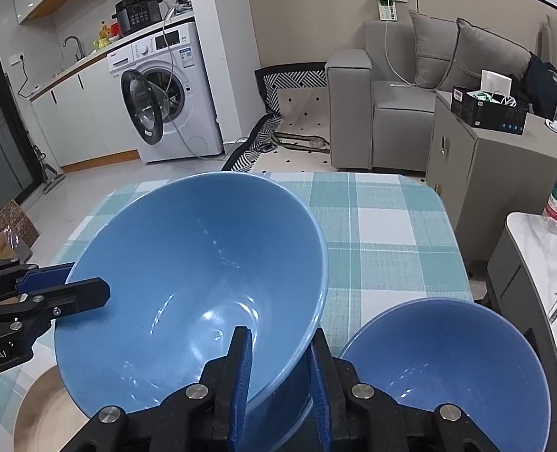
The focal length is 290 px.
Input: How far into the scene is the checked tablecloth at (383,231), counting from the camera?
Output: About 38.1 cm.
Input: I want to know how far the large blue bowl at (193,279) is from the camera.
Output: About 21.2 cm.
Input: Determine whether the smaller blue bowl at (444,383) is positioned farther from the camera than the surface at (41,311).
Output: Yep.
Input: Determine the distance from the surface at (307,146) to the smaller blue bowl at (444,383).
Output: About 156.7 cm.
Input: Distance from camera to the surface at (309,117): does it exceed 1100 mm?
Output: Yep.
